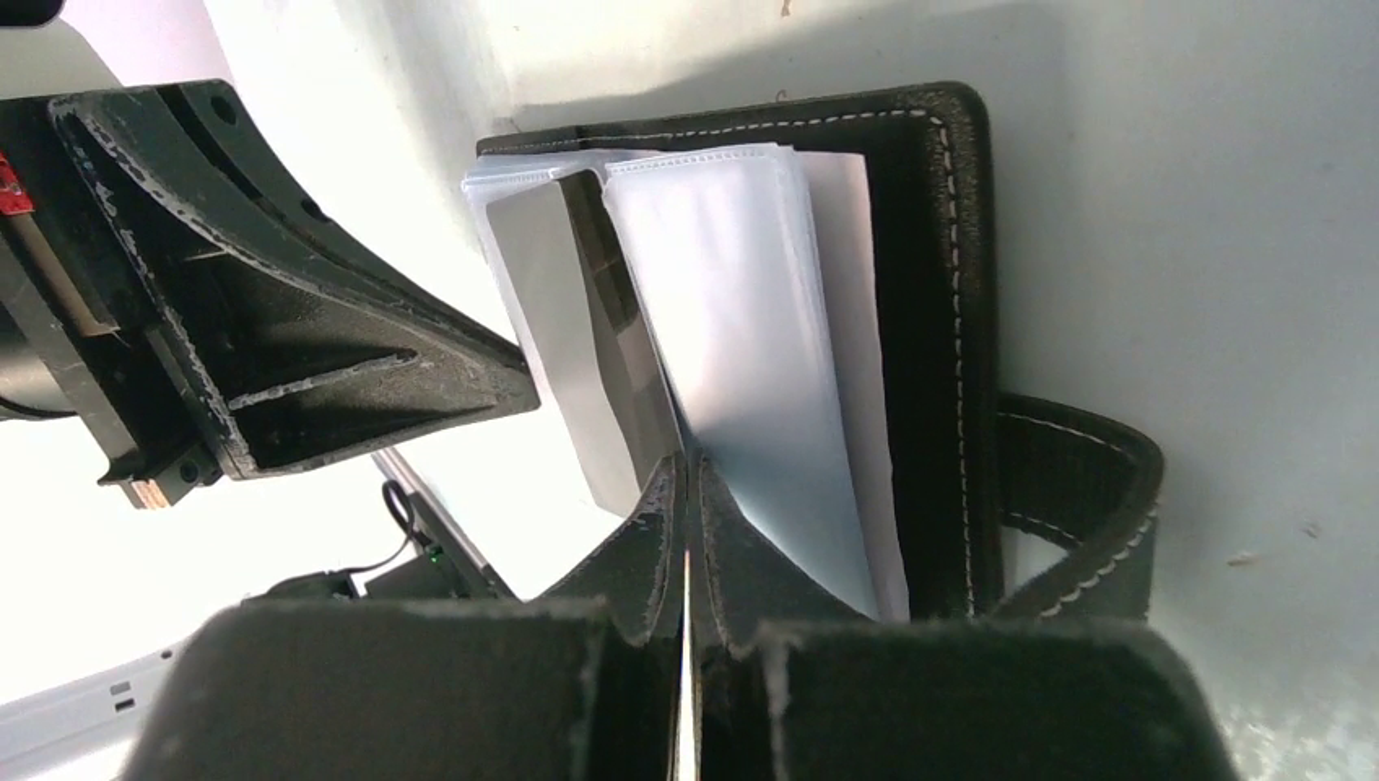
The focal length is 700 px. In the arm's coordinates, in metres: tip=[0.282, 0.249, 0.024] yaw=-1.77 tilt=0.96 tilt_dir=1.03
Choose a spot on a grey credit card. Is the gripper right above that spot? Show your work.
Grey credit card: at (553, 326)
Where the gripper would land: (740, 444)
Error right in the picture ≈ -0.040 m
Error up in the picture ≈ 0.018 m
Picture right, in the arm's axes = (cos(yaw), sin(yaw)) = (cos(-1.77), sin(-1.77)) = (-0.198, -0.980)
Picture up, in the arm's axes = (-sin(yaw), cos(yaw)) = (0.980, -0.198)
Move = error right × picture right + error up × picture up = -0.040 × (-0.198, -0.980) + 0.018 × (0.980, -0.198) = (0.026, 0.036) m
New position = tip + move = (0.282, 0.249) + (0.026, 0.036) = (0.308, 0.285) m
Distance to move = √(0.026² + 0.036²) = 0.044 m
Lined up (within 0.02 m)? 0.044 ≥ 0.02, so no
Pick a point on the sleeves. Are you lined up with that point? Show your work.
Sleeves: at (748, 326)
Where the gripper would land: (740, 444)
Error right in the picture ≈ 0.014 m
Error up in the picture ≈ 0.041 m
Picture right, in the arm's axes = (cos(yaw), sin(yaw)) = (cos(-1.77), sin(-1.77)) = (-0.198, -0.980)
Picture up, in the arm's axes = (-sin(yaw), cos(yaw)) = (0.980, -0.198)
Move = error right × picture right + error up × picture up = 0.014 × (-0.198, -0.980) + 0.041 × (0.980, -0.198) = (0.037, -0.022) m
New position = tip + move = (0.282, 0.249) + (0.037, -0.022) = (0.319, 0.227) m
Distance to move = √(0.037² + (-0.022)²) = 0.043 m
Lined up (within 0.02 m)? 0.043 ≥ 0.02, so no
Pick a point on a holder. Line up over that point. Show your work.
Holder: at (927, 326)
Where the gripper would land: (740, 444)
Error right in the picture ≈ 0.044 m
Error up in the picture ≈ 0.052 m
Picture right, in the arm's axes = (cos(yaw), sin(yaw)) = (cos(-1.77), sin(-1.77)) = (-0.198, -0.980)
Picture up, in the arm's axes = (-sin(yaw), cos(yaw)) = (0.980, -0.198)
Move = error right × picture right + error up × picture up = 0.044 × (-0.198, -0.980) + 0.052 × (0.980, -0.198) = (0.042, -0.053) m
New position = tip + move = (0.282, 0.249) + (0.042, -0.053) = (0.324, 0.196) m
Distance to move = √(0.042² + (-0.053)²) = 0.068 m
Already lined up (within 0.02 m)? 0.068 ≥ 0.02, so no
